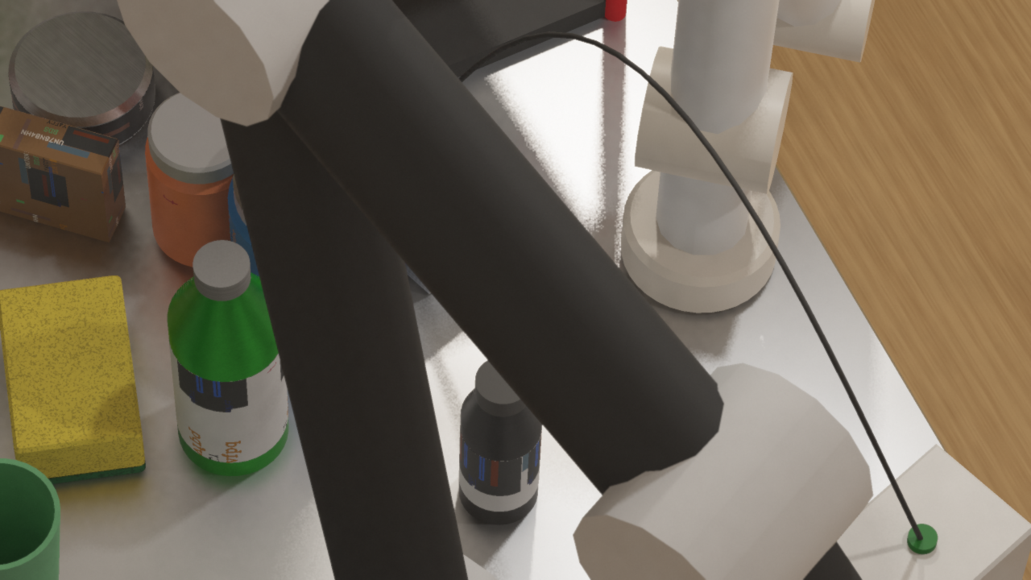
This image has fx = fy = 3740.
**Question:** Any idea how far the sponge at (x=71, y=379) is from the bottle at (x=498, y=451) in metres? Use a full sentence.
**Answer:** Measured point to point, the sponge at (x=71, y=379) and the bottle at (x=498, y=451) are 0.25 m apart.

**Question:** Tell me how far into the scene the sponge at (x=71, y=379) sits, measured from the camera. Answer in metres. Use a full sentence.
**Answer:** From the lens, the sponge at (x=71, y=379) is about 2.08 m away.

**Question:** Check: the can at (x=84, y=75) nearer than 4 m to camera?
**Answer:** yep

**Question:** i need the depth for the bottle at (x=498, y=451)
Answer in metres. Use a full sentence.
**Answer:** The bottle at (x=498, y=451) is at a depth of 2.01 m.

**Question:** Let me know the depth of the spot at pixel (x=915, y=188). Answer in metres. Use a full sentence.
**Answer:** Looking through the camera, the spot at pixel (x=915, y=188) is about 3.17 m away.

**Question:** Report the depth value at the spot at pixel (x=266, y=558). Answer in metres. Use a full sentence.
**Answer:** In camera coordinates, the spot at pixel (x=266, y=558) has a depth of 2.07 m.

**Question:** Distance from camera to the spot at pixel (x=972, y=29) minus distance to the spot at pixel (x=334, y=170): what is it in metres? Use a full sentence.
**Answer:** Relative to the spot at pixel (x=334, y=170), the spot at pixel (x=972, y=29) is further back by 1.76 m.

